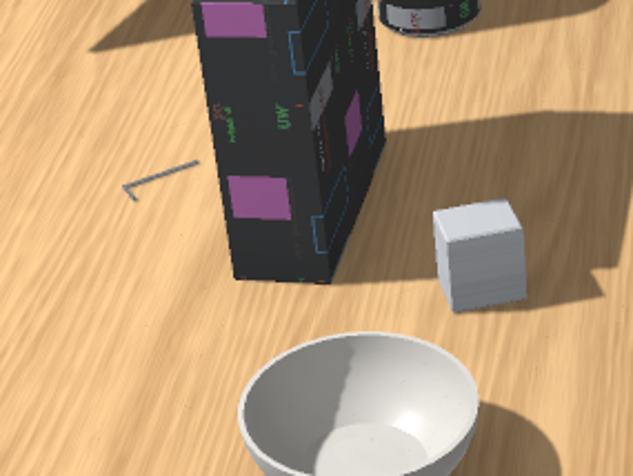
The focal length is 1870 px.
Q: Give me the range from the camera to the bowl at (358, 419).
A: 99.6 cm
Q: What depth does the camera see pixel (467, 216) at?
A: 106.5 cm
Q: Is it the case that the box at (292, 81) is closer to the camera than pixel (609, 38)? (Y/N)
A: Y
